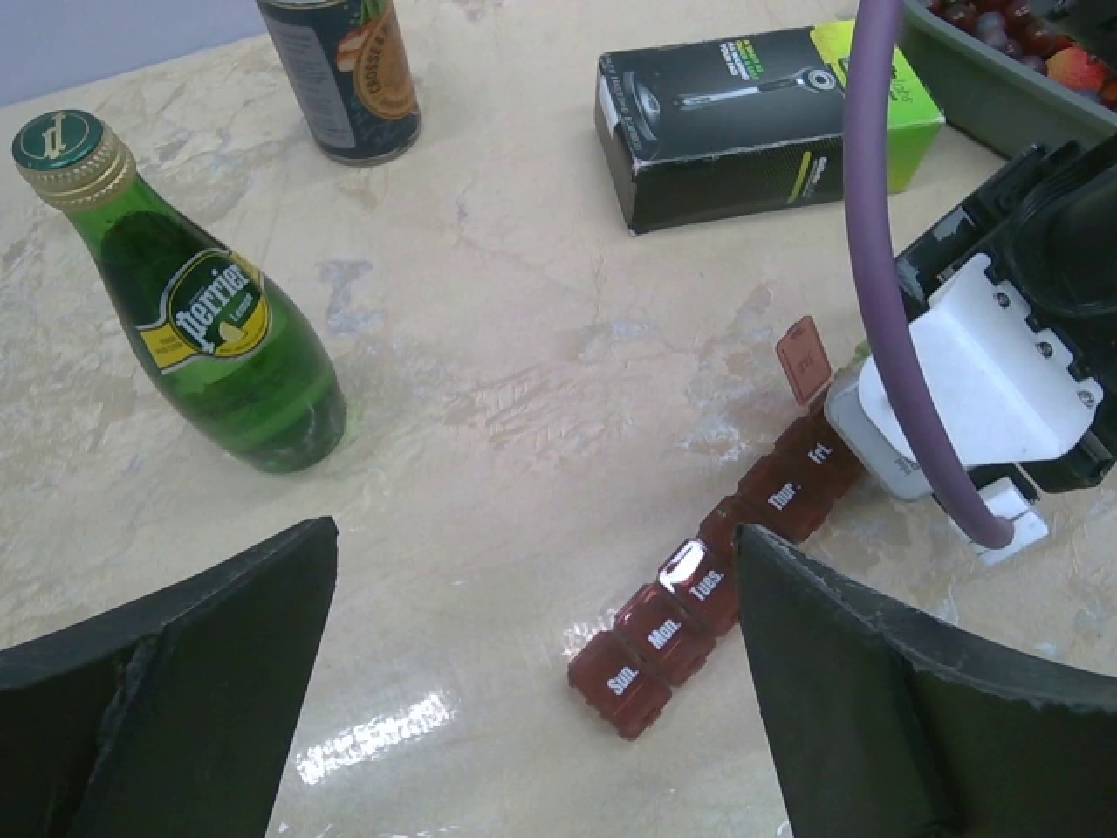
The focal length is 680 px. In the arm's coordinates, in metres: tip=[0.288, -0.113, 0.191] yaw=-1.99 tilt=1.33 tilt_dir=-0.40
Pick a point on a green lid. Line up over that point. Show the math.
Green lid: at (56, 140)
Going straight down, the gripper lands at: (565, 665)
Error right in the image ≈ -0.140 m
Error up in the image ≈ 0.117 m
Image right, in the arm's axes = (cos(yaw), sin(yaw)) = (cos(-1.99), sin(-1.99)) = (-0.407, -0.913)
Image up, in the arm's axes = (-sin(yaw), cos(yaw)) = (0.913, -0.407)
Move = error right × image right + error up × image up = -0.140 × (-0.407, -0.913) + 0.117 × (0.913, -0.407) = (0.164, 0.080) m
Goal = tip + move = (0.288, -0.113) + (0.164, 0.080) = (0.452, -0.033) m
Distance to move = √(0.164² + 0.080²) = 0.182 m
Already lined up (within 0.02 m)? 0.182 ≥ 0.02, so no
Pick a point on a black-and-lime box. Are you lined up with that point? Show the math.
Black-and-lime box: at (716, 130)
Going straight down, the gripper lands at: (565, 665)
Error right in the image ≈ 0.087 m
Error up in the image ≈ 0.277 m
Image right, in the arm's axes = (cos(yaw), sin(yaw)) = (cos(-1.99), sin(-1.99)) = (-0.407, -0.913)
Image up, in the arm's axes = (-sin(yaw), cos(yaw)) = (0.913, -0.407)
Move = error right × image right + error up × image up = 0.087 × (-0.407, -0.913) + 0.277 × (0.913, -0.407) = (0.217, -0.192) m
Goal = tip + move = (0.288, -0.113) + (0.217, -0.192) = (0.505, -0.305) m
Distance to move = √(0.217² + (-0.192)²) = 0.290 m
Lined up (within 0.02 m)? 0.290 ≥ 0.02, so no
